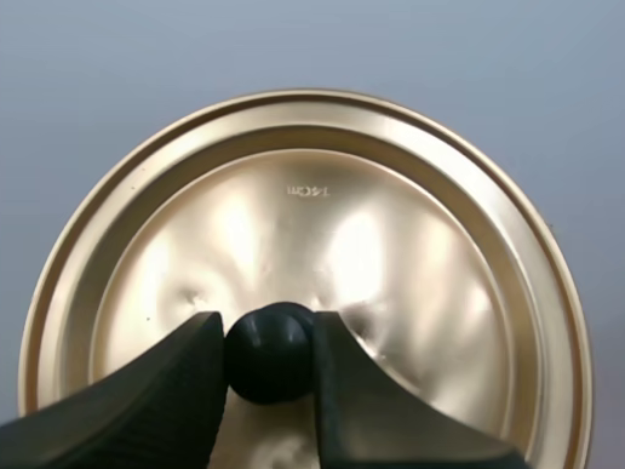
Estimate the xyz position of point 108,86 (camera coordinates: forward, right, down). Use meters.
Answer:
(0.333, -0.146, -0.106)

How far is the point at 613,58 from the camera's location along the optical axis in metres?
0.310

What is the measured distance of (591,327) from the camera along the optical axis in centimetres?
42.2

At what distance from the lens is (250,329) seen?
4.88 inches

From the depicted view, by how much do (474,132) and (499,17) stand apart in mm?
78

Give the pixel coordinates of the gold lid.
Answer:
(336,227)

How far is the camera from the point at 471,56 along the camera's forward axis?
0.313 metres

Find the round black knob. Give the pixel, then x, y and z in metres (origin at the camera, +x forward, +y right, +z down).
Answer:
[269, 360], at (0.122, -0.011, 0.032)

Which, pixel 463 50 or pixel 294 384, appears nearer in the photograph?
pixel 294 384

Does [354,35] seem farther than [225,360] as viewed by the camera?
Yes

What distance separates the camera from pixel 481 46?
1.017 feet

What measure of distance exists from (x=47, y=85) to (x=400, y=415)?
357mm

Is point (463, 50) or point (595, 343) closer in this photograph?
point (463, 50)

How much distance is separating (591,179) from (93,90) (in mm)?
375

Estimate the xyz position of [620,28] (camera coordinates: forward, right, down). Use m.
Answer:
(0.302, 0.206, -0.138)

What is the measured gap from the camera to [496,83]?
0.320 meters

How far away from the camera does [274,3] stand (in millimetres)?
309

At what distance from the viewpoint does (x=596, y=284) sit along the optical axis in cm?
39.7

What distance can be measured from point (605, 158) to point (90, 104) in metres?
0.381
